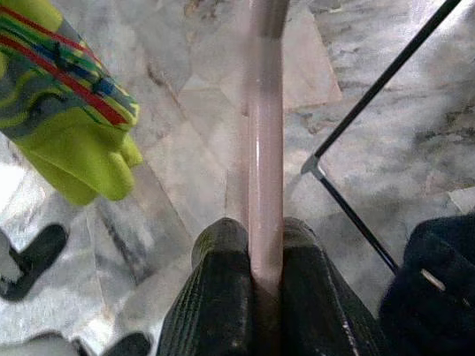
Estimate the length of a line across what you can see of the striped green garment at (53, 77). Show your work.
Actual span: about 11.0 cm
Edges: (3, 134), (85, 42)
Span in the image = sqrt((85 - 3)^2 + (134 - 42)^2) = 123 px
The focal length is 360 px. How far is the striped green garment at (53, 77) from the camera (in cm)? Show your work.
Depth = focal length * actual span / span in the image = 360 * 11.0 / 123 = 32.2 cm
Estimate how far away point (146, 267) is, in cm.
74.2
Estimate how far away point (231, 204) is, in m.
0.789
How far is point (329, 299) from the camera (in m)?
0.060
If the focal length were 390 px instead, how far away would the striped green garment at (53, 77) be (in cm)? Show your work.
Depth = focal length * actual span / span in the image = 390 * 11.0 / 123 = 34.9 cm
